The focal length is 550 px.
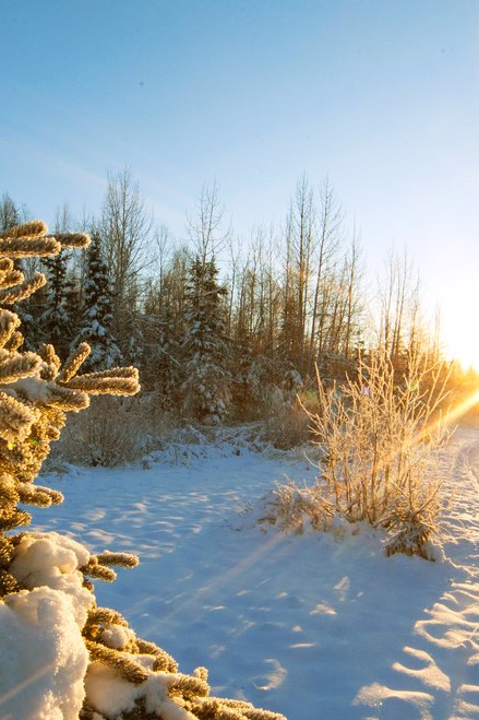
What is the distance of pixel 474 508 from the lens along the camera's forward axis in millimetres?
7333

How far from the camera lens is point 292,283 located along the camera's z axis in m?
30.2

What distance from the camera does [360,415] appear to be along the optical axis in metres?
5.64

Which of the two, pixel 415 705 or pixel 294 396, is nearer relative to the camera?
pixel 415 705

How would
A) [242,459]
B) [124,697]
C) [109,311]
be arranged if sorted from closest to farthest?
[124,697], [242,459], [109,311]

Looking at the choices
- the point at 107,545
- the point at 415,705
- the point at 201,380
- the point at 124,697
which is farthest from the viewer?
the point at 201,380

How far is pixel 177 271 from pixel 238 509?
102 ft

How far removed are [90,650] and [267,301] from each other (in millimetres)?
33927

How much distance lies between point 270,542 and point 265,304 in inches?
1183

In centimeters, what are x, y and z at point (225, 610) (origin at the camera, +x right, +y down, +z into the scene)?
(-10, 174, 366)

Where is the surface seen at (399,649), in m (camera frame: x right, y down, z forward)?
(0.98, 1.77, 3.26)

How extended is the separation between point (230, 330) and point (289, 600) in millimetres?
25075

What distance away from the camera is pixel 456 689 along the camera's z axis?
2863mm

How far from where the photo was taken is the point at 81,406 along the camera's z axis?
2.84 feet

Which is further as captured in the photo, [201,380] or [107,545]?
[201,380]

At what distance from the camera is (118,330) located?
2252 cm

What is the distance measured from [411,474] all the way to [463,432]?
17.4 meters

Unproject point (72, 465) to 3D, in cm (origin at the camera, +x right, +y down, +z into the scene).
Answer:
(-278, 176, 880)

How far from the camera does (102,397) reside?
11.6m

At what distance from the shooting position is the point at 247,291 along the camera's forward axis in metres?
34.6

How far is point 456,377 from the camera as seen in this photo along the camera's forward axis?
33.7m

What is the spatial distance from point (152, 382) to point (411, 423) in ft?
50.9

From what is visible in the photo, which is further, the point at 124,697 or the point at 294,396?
the point at 294,396
